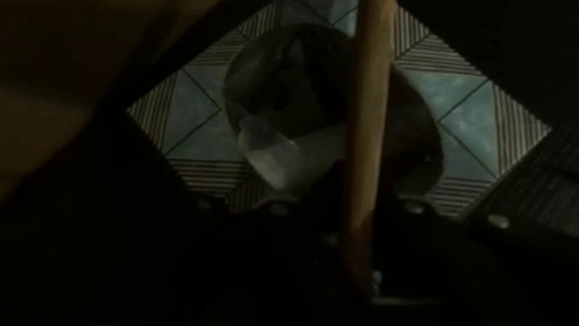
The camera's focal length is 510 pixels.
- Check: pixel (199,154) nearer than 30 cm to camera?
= yes
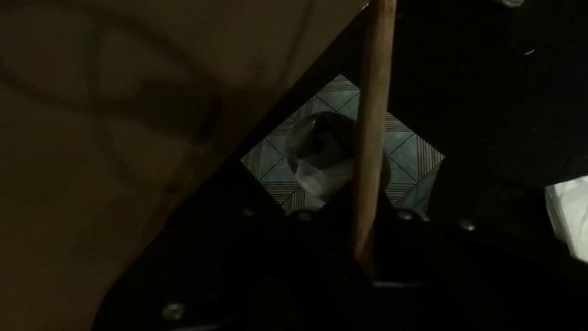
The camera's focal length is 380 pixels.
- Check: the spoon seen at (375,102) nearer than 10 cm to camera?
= no
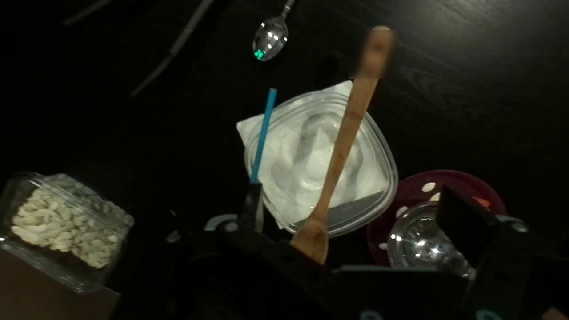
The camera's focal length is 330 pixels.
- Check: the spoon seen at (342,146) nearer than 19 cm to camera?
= no
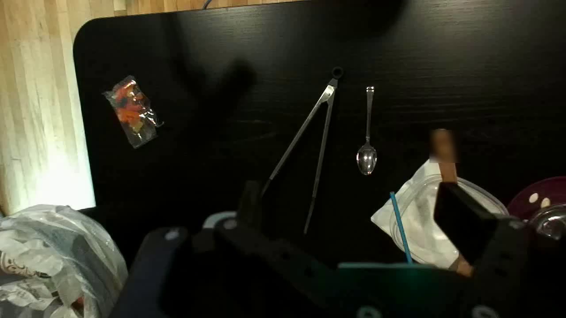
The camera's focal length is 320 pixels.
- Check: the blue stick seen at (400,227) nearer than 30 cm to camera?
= no
